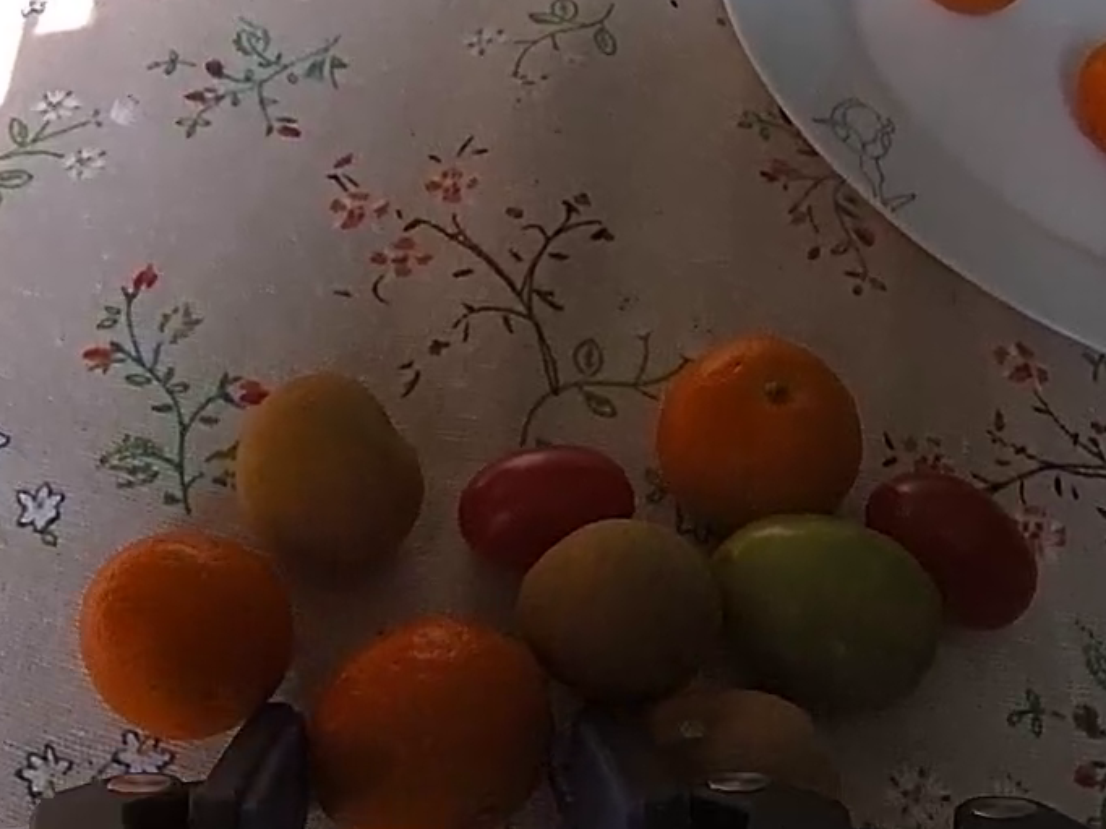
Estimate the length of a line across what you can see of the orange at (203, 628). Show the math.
Physical span ≈ 2.9 cm
Edge pixels: (84, 668), (289, 600)
Span in the image = √((289 − 84)² + (668 − 600)²) = 216 px
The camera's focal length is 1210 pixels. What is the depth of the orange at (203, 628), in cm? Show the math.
Depth = focal length × physical span / span in the image = 1210 × 2.9 / 216 = 16.2 cm
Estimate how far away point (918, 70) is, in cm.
25.4
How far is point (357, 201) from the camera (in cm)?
23.5
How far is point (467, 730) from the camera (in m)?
0.14
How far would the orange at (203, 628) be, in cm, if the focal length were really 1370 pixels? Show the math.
Depth = focal length × physical span / span in the image = 1370 × 2.9 / 216 = 18.4 cm
